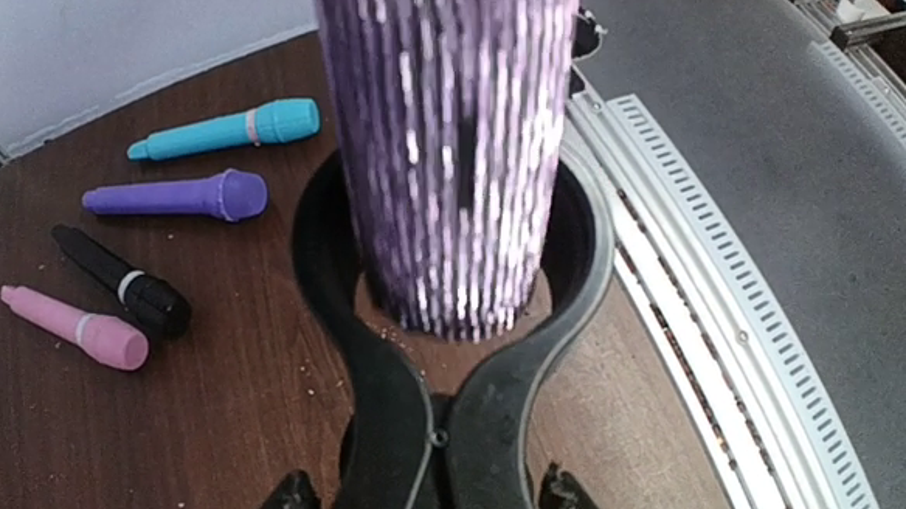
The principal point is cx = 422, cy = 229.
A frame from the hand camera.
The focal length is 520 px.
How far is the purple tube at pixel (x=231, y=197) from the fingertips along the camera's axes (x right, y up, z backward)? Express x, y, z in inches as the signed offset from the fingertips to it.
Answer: (-7.1, 3.3, -14.7)
